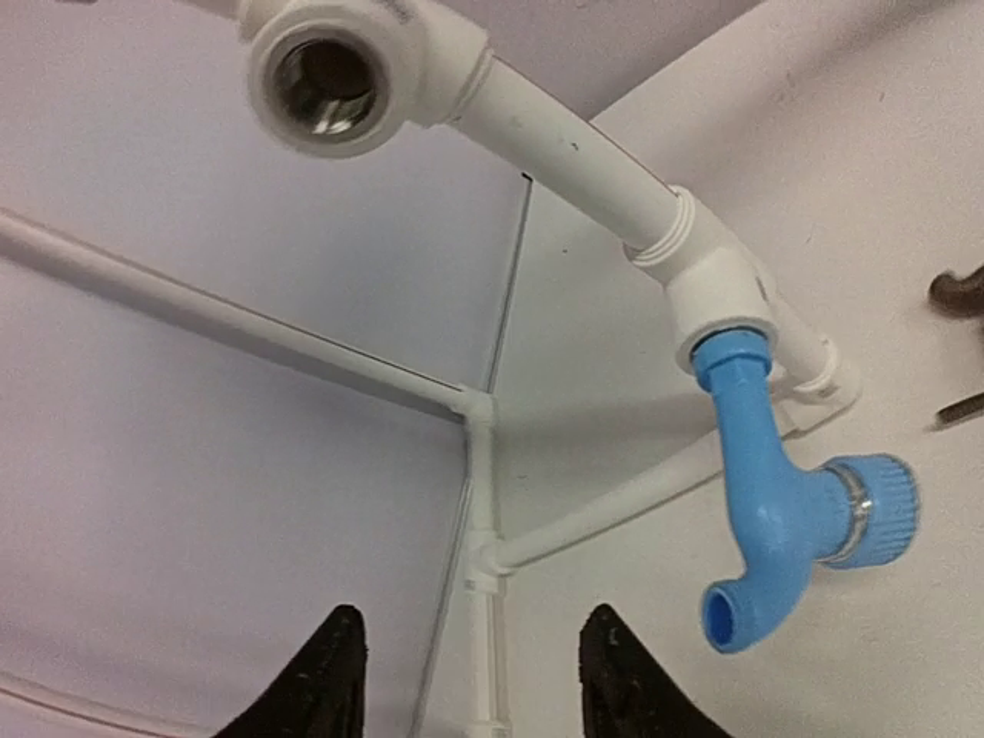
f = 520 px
Query: A rangefinder aimed at the blue faucet at x=846, y=514 accidentally measured the pipe at x=695, y=465 instead. Is the resulting reading for the blue faucet at x=846, y=514 too low or too high?
Result: too high
Query: To drag the blue faucet at x=846, y=514 away from the centre of the photo, which way should it be pulled, left or right?
Result: right
